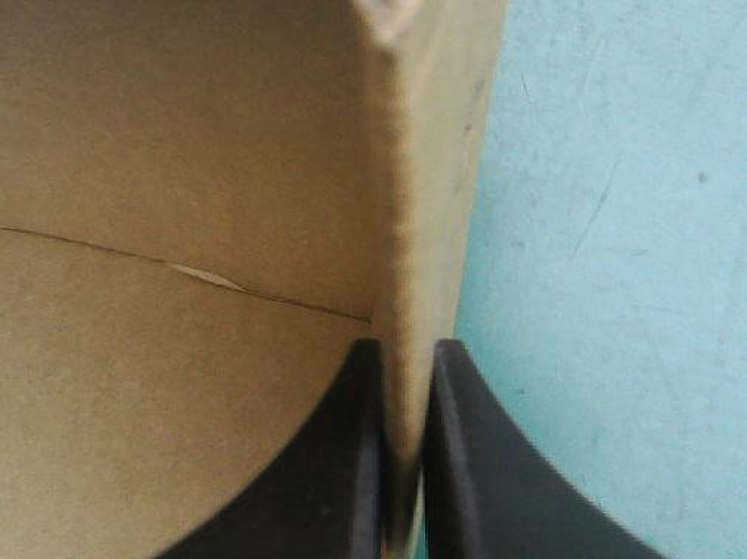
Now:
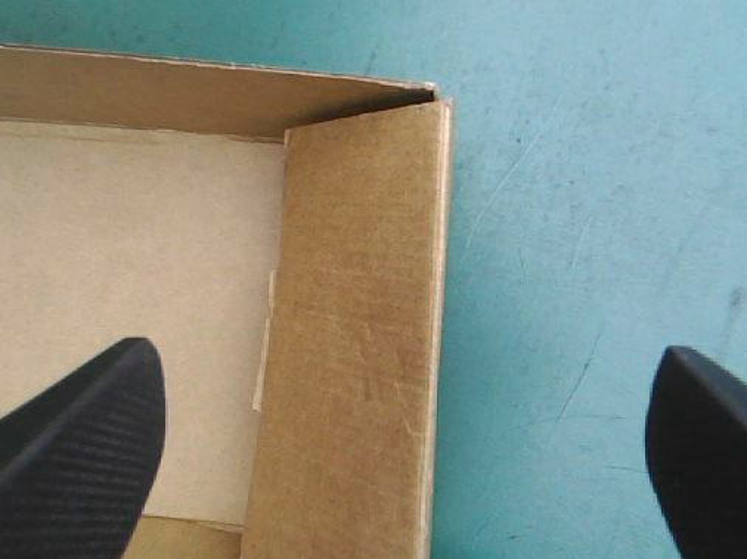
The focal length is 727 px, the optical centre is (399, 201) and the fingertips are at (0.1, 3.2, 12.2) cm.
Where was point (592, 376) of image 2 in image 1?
[611, 208]
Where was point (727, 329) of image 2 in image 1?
out of view
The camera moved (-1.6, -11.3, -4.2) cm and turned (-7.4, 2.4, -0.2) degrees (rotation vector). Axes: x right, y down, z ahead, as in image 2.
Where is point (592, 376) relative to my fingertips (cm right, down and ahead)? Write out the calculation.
Match in image 1: (611, 208)
Lens distortion: small
Without the rotation = (611, 208) rotated by (7.4, -2.4, 0.2) degrees = (580, 115)
Disparity in y = 115 - 376 = -261 px
Pixels from centre = 115 - 201 = -86 px
Depth = (focal length * move down - pixels from centre * move ahead) / disparity = (727 * (-11.3) - (-86) * (-4.2)) / (-261) = (-8215.1 - 361.2) / (-261) = -8576.3 / (-261) = 32.9 cm
Right of the camera = (x - centre x) * depth / focal length = (592 - 399) * 32.9 / 727 = 8.7 cm
Down from the camera = (y - centre y) * depth / focal length = (376 - 201) * 32.9 / 727 = 7.9 cm
Offset = (right, down, depth) - fingertips = (8.7, 7.9, 32.9) - (0.1, 3.2, 12.2) = (8.6, 4.7, 20.7) cm
Between the fingers? no
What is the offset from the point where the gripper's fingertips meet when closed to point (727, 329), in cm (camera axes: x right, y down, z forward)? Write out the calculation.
Match in image 1: out of view, so can't triangulate
Estimated depth ~ 32.7 cm
Right of the camera ~ 14.6 cm
Down from the camera ~ 5.7 cm
Offset = (right, down, depth) - fingertips = (14.6, 5.7, 32.7) - (0.1, 3.2, 12.2) = (14.5, 2.5, 20.5) cm
Between the fingers? no
